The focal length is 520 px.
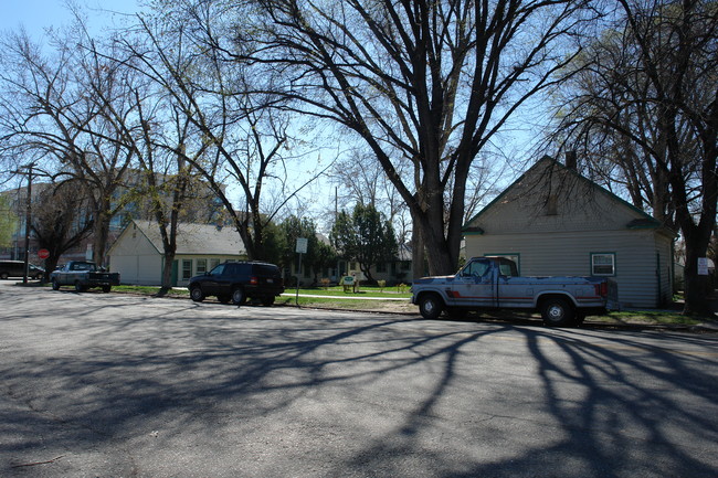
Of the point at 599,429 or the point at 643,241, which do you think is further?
the point at 643,241

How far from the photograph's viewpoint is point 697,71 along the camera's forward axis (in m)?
13.4

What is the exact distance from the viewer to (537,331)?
39.5 feet

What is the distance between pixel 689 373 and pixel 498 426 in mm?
3881

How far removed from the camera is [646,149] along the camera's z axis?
14.7 metres

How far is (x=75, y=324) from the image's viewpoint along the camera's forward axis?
1252 centimetres

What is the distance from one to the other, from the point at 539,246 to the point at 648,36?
11.1 m

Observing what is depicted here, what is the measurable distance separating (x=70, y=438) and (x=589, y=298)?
12.2m

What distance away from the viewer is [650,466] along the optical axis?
4051mm

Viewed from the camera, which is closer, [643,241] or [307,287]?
[643,241]

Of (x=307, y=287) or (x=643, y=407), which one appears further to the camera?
(x=307, y=287)

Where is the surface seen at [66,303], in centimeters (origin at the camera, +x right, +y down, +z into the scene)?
(-1114, 244, 1970)

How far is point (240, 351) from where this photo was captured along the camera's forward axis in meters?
8.72

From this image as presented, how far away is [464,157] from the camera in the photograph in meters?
19.2

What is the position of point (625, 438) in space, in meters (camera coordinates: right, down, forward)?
(2.39, 1.79, 4.64)

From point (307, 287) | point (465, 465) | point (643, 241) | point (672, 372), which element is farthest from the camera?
point (307, 287)

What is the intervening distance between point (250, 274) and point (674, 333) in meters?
15.4

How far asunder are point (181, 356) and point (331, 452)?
4.78m

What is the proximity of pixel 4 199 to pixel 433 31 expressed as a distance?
50620mm

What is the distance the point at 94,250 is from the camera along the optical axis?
38.2m

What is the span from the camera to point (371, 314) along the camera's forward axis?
18.7 meters

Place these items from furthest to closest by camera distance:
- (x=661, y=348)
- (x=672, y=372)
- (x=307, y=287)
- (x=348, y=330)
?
(x=307, y=287)
(x=348, y=330)
(x=661, y=348)
(x=672, y=372)

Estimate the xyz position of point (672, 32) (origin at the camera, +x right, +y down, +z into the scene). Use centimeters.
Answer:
(685, -452, 1131)
